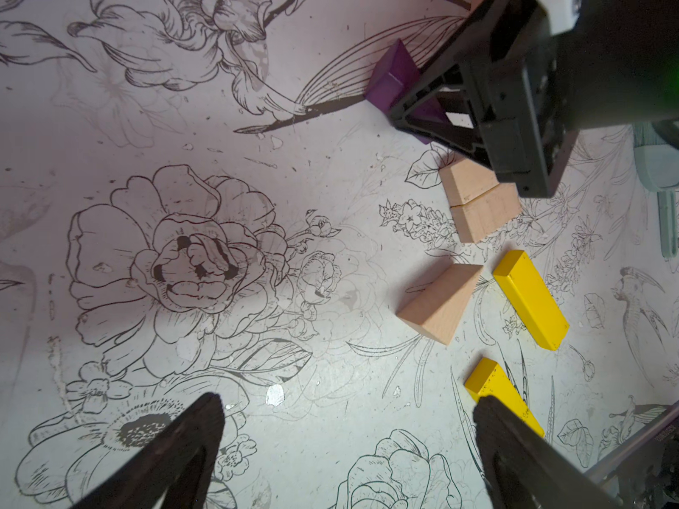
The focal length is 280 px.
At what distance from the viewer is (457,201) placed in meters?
0.21

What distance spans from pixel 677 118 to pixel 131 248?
240mm

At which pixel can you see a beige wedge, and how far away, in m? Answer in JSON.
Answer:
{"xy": [440, 301], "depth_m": 0.191}

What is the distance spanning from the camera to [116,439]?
0.492 feet

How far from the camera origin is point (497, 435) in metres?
0.08

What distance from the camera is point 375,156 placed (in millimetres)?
200

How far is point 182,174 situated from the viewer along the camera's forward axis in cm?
15.8

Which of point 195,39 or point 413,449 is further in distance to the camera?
point 413,449

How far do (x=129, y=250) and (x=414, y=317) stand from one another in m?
0.17

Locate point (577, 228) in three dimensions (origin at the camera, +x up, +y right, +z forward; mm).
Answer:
(25, 248, 285)

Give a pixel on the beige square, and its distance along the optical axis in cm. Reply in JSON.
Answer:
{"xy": [478, 202], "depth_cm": 21.6}

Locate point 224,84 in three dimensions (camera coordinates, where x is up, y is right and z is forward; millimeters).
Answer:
(91, -65, 165)

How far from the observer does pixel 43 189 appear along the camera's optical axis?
13.8 cm

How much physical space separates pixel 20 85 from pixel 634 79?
25.4cm

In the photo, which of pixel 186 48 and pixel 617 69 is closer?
pixel 617 69

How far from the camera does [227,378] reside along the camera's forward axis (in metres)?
0.17

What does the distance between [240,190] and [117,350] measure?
3.89 inches

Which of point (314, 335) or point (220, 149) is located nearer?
point (220, 149)

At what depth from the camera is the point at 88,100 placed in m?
0.14
